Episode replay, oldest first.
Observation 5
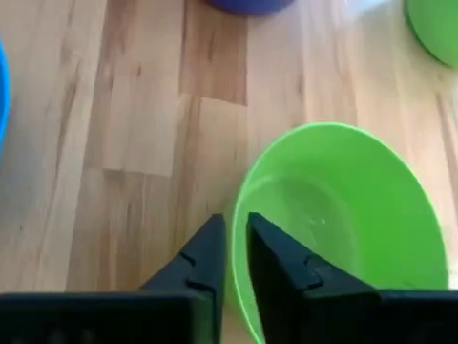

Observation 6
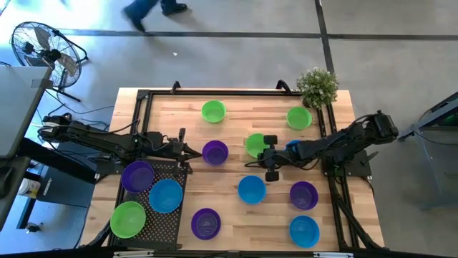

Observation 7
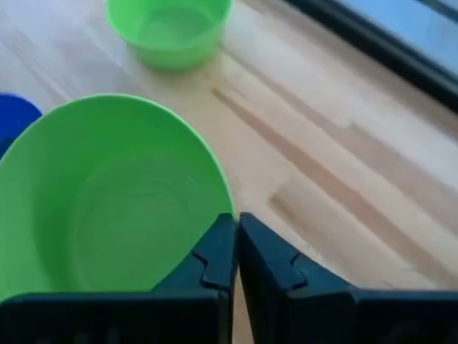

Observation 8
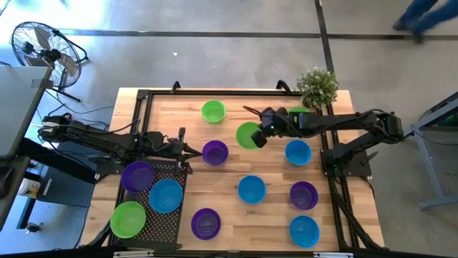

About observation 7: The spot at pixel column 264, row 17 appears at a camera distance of 0.333 metres.
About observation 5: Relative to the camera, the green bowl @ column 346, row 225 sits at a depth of 0.187 metres.
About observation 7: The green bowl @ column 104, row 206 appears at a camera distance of 0.149 metres.
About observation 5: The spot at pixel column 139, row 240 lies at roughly 0.145 metres from the camera.
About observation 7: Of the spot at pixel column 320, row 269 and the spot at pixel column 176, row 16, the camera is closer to the spot at pixel column 320, row 269.
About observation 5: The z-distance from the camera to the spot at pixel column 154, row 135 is 0.161 metres.
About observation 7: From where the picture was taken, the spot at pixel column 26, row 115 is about 0.253 metres away.
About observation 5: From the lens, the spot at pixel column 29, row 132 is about 0.136 metres away.
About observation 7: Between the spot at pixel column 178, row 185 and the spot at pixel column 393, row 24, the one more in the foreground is the spot at pixel column 178, row 185.
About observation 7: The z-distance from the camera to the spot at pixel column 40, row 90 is 0.298 metres.
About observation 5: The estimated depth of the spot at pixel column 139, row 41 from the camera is 0.171 metres.
